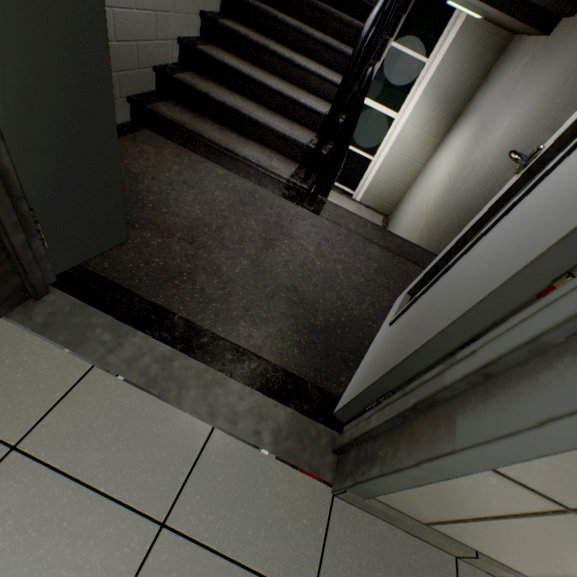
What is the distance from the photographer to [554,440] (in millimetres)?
490

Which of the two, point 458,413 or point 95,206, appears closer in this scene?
point 458,413

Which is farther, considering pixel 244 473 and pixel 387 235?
pixel 387 235

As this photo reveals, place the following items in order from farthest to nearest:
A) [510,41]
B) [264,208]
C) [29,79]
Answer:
[510,41] > [264,208] > [29,79]

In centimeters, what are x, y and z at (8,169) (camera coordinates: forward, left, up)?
(86, 83, 36)

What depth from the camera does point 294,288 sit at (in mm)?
1667

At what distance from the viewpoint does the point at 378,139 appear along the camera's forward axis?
5.94 m

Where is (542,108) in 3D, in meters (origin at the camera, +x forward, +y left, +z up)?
(2.58, -2.27, 1.61)

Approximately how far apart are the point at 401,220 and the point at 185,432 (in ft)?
17.5

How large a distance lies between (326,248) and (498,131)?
284 centimetres

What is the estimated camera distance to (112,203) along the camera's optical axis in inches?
50.1

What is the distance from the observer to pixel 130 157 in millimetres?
1970

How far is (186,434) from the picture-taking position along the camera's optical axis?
1026mm

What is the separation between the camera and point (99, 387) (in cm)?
103

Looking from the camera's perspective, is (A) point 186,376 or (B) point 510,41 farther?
(B) point 510,41

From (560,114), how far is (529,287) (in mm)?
2719

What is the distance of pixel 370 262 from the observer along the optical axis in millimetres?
2086

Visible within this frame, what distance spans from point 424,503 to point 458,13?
6.48 meters

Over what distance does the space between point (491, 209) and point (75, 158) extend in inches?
64.2

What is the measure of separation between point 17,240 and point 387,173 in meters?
6.39

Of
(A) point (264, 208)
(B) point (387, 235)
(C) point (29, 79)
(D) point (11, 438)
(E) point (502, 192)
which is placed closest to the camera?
(C) point (29, 79)

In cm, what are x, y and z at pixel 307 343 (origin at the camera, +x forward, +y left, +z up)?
(145, -10, -28)

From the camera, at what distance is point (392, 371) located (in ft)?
3.06
